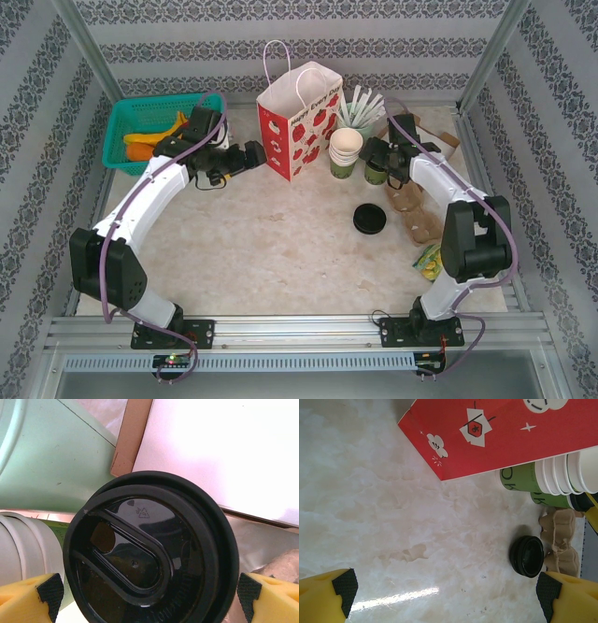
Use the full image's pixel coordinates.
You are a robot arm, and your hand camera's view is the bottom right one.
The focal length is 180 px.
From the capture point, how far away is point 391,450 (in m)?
0.265

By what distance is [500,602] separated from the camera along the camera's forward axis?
406 millimetres

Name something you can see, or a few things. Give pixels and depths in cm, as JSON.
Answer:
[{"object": "lid", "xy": [527, 556], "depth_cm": 41.8}, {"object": "bag", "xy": [500, 431], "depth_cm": 16.2}]

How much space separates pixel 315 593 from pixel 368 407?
254 mm

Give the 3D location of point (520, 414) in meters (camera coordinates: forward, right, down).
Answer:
(0.138, 0.057, -0.075)

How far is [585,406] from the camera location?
0.370 ft

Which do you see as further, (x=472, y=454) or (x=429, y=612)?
(x=429, y=612)

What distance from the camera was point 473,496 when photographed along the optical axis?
0.348 meters

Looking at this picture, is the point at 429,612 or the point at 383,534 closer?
the point at 383,534

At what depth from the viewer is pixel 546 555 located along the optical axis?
18.99 inches

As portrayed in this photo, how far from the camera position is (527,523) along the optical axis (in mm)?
439

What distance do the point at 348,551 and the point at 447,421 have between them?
0.671ft

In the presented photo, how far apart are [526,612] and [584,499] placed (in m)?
0.307

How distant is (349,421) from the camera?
0.235 meters

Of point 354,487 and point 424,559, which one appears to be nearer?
point 354,487

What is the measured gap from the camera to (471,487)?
0.344m

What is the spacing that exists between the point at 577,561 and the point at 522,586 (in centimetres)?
18.3

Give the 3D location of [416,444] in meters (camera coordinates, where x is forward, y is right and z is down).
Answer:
(0.271, -0.043, -0.101)
